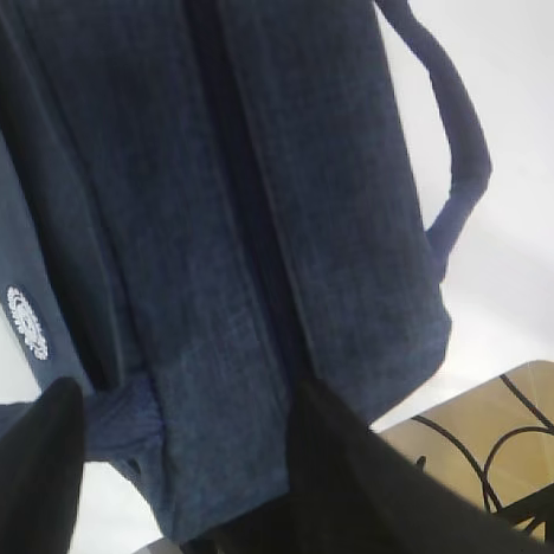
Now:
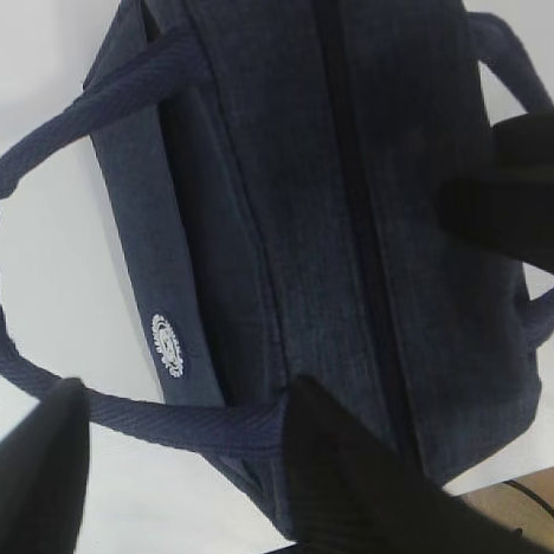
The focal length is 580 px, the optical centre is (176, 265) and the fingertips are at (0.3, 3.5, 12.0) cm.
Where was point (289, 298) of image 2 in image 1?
[134, 248]
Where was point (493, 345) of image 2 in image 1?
[406, 283]
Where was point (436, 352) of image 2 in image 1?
[340, 299]
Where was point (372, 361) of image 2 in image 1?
[259, 317]
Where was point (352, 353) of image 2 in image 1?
[231, 309]
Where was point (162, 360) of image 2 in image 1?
[25, 341]
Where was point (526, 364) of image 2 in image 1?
[438, 301]
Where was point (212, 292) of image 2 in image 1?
[60, 248]
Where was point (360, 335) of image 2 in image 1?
[241, 287]
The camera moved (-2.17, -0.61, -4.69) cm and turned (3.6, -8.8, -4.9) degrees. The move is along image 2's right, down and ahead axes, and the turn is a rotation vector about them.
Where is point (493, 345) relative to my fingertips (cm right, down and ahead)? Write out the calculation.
In image 1: (406, 283)
Lens distortion: too large to triangulate
Estimated depth ≈ 19.2 cm
Right of the camera ≈ 10.3 cm
Down from the camera ≈ 2.6 cm
From the fingertips = (right, down, depth) − fingertips = (10.3, 2.6, 19.2) − (0.3, 3.5, 12.0) = (10.0, -0.9, 7.2) cm
Would the fingertips close on that exact spot? no
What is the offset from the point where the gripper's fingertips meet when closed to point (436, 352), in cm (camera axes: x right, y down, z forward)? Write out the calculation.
In image 1: (340, 299)
Lens distortion: small
Without the rotation = (340, 299) rotated by (-3.6, 8.8, 4.9) degrees = (437, 358)
Shift in y = 358 − 352 = 6 px, too small to triangulate
Estimated depth ≈ 18.9 cm
Right of the camera = (x − centre x) × depth ÷ focal length = (436 − 176) × 18.9 ÷ 580 = 8.5 cm
Down from the camera = (y − centre y) × depth ÷ focal length = (352 − 265) × 18.9 ÷ 580 = 2.8 cm
From the fingertips = (right, down, depth) − fingertips = (8.5, 2.8, 18.9) − (0.3, 3.5, 12.0) = (8.2, -0.7, 6.9) cm
Would the fingertips close on that exact spot? no
